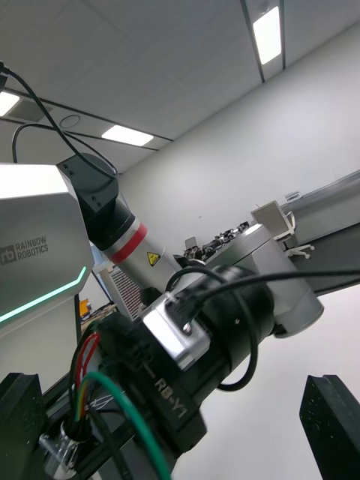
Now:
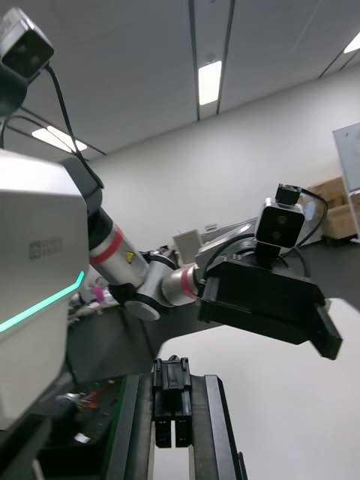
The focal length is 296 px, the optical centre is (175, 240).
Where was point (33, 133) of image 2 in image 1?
[102, 135]
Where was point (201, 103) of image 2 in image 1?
[263, 63]
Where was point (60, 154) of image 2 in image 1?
[130, 149]
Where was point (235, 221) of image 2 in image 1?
[319, 185]
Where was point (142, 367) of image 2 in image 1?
hidden
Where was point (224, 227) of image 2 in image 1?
[307, 193]
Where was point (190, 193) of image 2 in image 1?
[264, 163]
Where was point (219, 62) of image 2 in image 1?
[275, 9]
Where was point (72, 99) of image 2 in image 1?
[130, 94]
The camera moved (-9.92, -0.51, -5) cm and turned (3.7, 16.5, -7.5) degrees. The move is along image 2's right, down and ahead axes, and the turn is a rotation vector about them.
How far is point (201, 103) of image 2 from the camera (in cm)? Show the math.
Same point in image 1: (263, 63)
Lens distortion: small
With the camera's turn undone = (263, 63) rotated by (-3.7, -16.5, 7.5) degrees = (193, 102)
Shift in x = 193 - 201 = -8 px, too small to triangulate
Depth by eye ≈ 434.3 cm
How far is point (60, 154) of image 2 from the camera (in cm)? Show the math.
Same point in image 1: (130, 149)
Lens distortion: small
With the camera's turn undone = (130, 149) rotated by (-3.7, -16.5, 7.5) degrees = (51, 152)
Shift in x = 51 - 60 = -9 px, too small to triangulate
Depth by eye ≈ 464.0 cm
